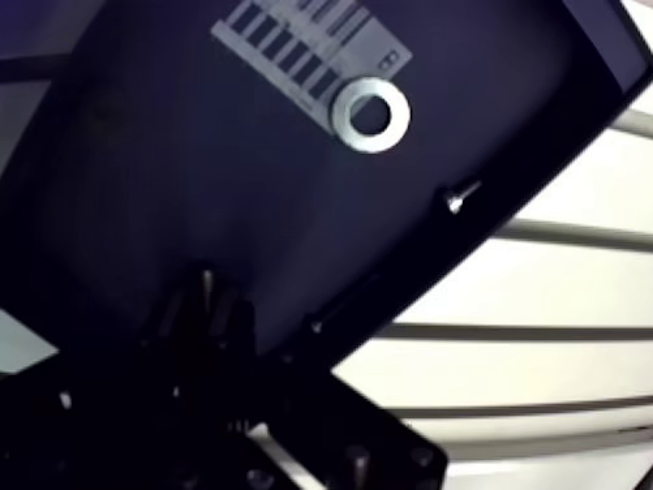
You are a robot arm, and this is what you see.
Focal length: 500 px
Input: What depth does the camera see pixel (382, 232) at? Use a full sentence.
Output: Pixel (382, 232) has a depth from the camera of 171 mm.
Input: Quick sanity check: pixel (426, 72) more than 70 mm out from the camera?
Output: Yes.
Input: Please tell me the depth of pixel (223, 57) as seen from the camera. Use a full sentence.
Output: In camera coordinates, pixel (223, 57) has a depth of 140 mm.
